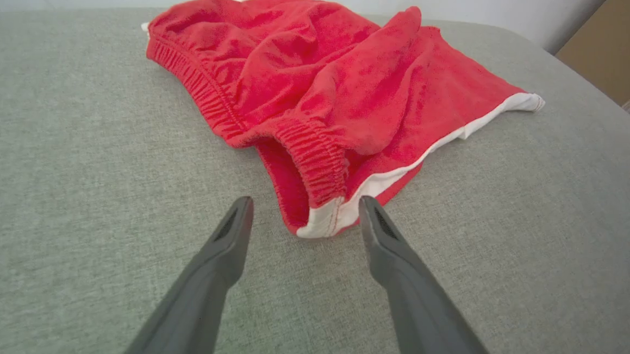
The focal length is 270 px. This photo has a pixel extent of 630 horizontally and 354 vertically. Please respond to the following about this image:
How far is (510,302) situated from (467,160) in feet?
0.351

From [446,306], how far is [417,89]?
195 millimetres

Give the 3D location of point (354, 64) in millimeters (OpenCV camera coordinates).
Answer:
(29, -83, 197)

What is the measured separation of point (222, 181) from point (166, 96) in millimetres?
82

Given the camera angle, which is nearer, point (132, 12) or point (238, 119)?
point (238, 119)

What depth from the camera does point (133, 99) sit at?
0.174 metres

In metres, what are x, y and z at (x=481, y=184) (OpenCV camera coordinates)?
(0.127, 0.006, 0.200)

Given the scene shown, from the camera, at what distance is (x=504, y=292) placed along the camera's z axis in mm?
155

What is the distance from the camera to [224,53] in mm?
175

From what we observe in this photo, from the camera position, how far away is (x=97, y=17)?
0.809 ft

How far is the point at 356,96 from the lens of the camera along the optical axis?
184 millimetres

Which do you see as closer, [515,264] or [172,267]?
[172,267]

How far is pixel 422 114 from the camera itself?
0.208 metres

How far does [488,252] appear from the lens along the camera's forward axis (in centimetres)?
16.8

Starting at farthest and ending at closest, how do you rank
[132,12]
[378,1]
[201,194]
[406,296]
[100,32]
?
[378,1]
[132,12]
[100,32]
[201,194]
[406,296]

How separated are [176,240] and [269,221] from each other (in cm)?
4.5

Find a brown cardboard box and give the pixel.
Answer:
(616, 48)

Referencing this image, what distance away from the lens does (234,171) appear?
0.510 ft
